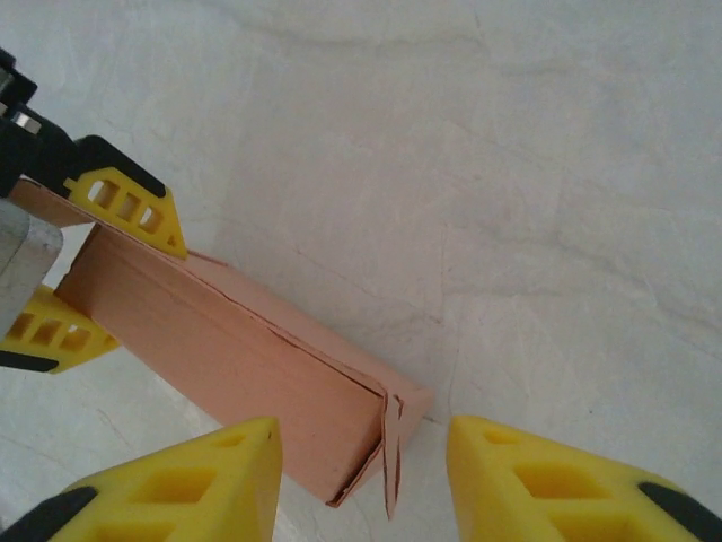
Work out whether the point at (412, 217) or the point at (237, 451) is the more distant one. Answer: Probably the point at (412, 217).
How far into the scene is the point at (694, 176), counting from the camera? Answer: 0.246 metres from the camera.
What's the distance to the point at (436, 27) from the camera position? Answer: Looks like 0.298 metres.
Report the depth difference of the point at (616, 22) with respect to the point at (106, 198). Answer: The point at (616, 22) is 0.101 metres farther back.
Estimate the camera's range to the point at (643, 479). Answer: Around 0.064 metres.
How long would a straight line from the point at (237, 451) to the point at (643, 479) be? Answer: 0.063 metres
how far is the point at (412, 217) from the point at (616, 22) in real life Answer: Best guess: 0.177 metres.
